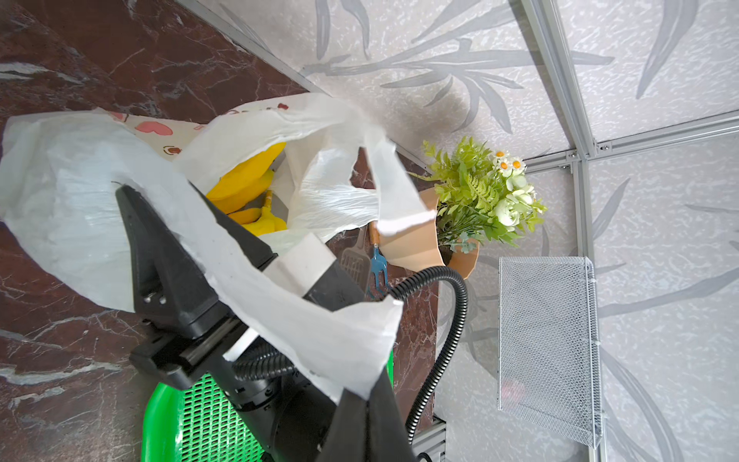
1400mm — is the spot at pixel [493, 289] closer than that to the camera? Return JSON.
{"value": true}
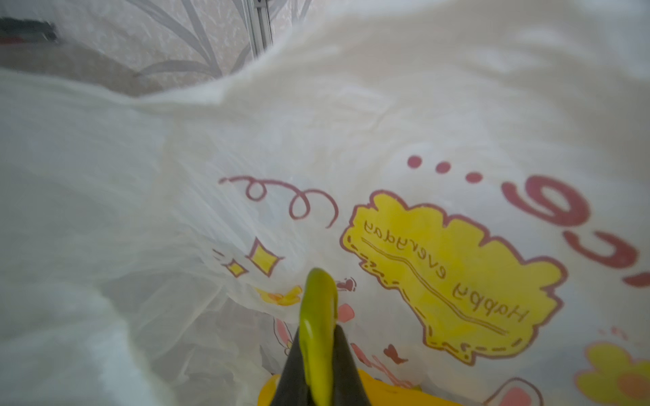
50mm — is the spot at pixel [291, 389] closer than that to the camera? Return JSON.
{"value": false}
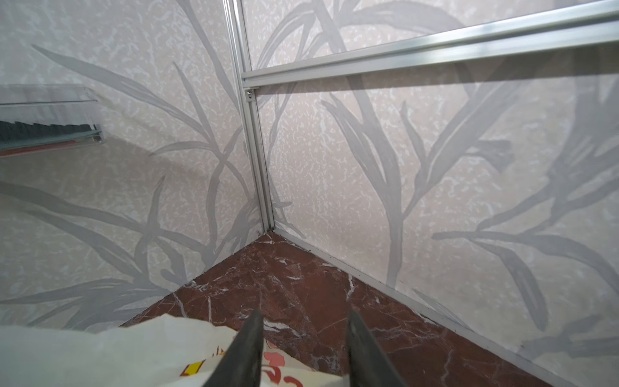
840mm — is the spot at pixel [355, 288] closer than that to the camera? Return JSON.
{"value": true}
